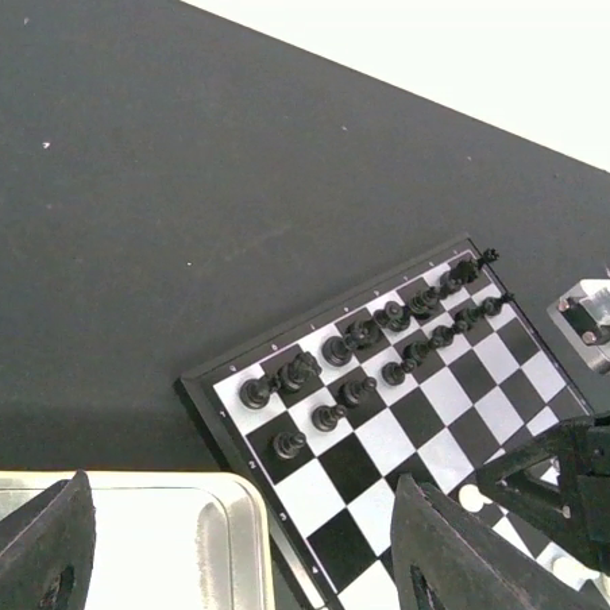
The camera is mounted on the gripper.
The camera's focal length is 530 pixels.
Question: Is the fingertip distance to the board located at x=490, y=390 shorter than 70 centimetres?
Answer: yes

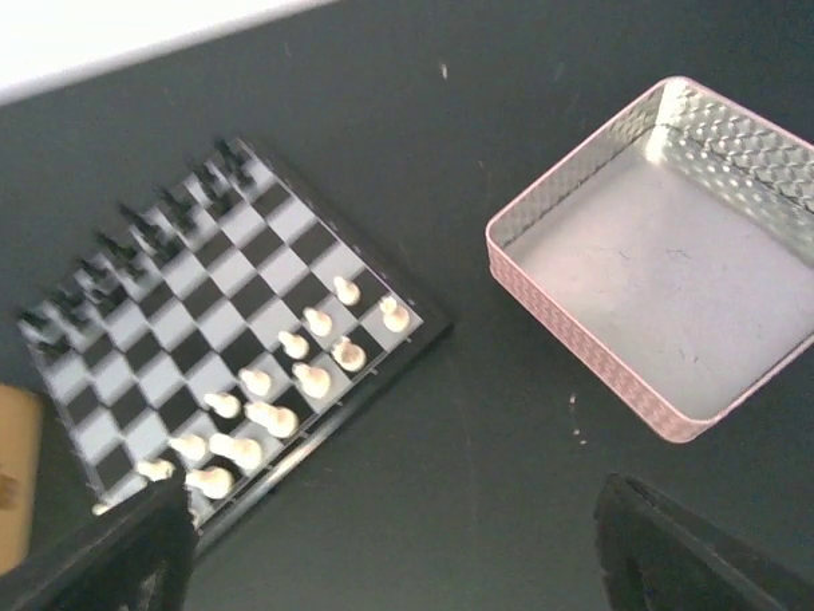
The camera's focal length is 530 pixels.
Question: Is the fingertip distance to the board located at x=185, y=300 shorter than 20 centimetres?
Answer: no

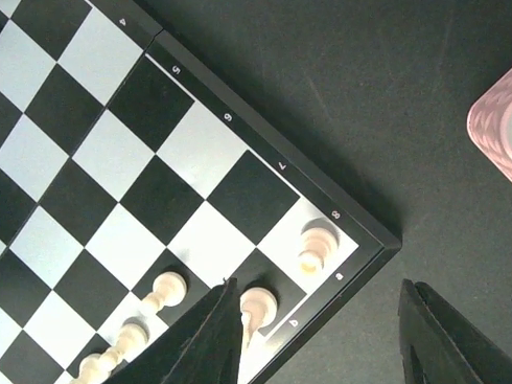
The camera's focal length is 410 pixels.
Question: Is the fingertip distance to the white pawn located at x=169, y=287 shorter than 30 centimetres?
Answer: yes

